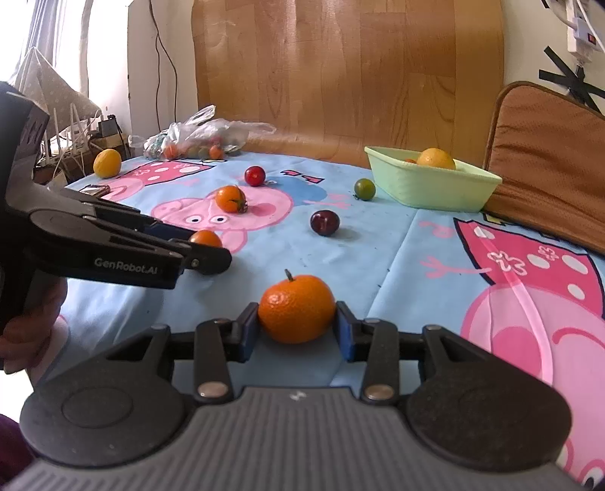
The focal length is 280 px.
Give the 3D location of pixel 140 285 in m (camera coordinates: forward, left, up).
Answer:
(0.125, 0.078, -0.021)

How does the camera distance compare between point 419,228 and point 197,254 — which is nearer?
point 197,254

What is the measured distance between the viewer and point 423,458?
0.116ft

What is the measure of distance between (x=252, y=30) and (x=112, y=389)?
0.726 metres

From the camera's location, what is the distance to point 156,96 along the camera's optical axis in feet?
2.402

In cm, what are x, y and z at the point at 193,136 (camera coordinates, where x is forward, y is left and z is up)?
(54.8, 22.0, 22.9)

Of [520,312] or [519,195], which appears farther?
[519,195]

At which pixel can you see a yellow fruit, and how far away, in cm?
(107, 162), 46.2 cm

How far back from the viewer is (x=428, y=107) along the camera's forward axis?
432 millimetres

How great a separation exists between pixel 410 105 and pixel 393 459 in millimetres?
542

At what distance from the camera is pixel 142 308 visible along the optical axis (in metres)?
0.170

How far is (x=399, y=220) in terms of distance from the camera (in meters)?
0.285

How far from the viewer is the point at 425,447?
0.123ft

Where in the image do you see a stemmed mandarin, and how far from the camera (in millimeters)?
(297, 308), 120 millimeters

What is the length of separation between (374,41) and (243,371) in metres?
0.547

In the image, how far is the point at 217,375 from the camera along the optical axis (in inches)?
2.44

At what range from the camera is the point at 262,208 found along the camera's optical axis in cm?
31.0

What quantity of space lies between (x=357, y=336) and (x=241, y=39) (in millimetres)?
722

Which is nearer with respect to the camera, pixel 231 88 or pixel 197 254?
pixel 197 254
